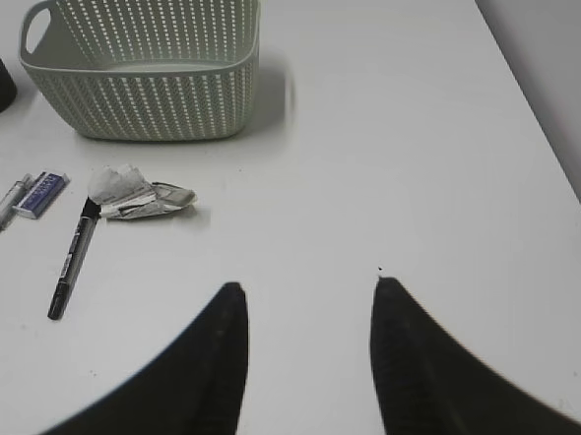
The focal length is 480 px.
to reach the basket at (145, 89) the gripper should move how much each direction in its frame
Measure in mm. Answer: The end effector reaches the basket at (145, 89) with its fingertips after moving 133 millimetres left, 3 millimetres up and 318 millimetres forward.
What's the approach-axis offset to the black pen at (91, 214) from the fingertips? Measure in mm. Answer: The along-axis distance from the fingertips to the black pen at (91, 214) works out to 277 millimetres.
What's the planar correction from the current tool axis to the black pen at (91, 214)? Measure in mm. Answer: The alignment correction needed for the black pen at (91, 214) in the gripper's own frame is 180 millimetres left and 92 millimetres down.
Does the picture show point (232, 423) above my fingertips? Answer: No.
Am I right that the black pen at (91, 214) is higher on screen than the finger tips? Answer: Yes.
